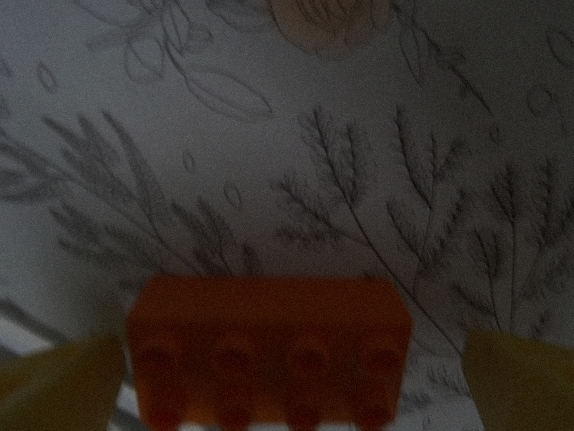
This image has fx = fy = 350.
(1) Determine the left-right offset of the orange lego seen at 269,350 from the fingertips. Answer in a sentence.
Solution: The left/right displacement of the orange lego seen at 269,350 relative to the tool tip is 6 mm to the left.
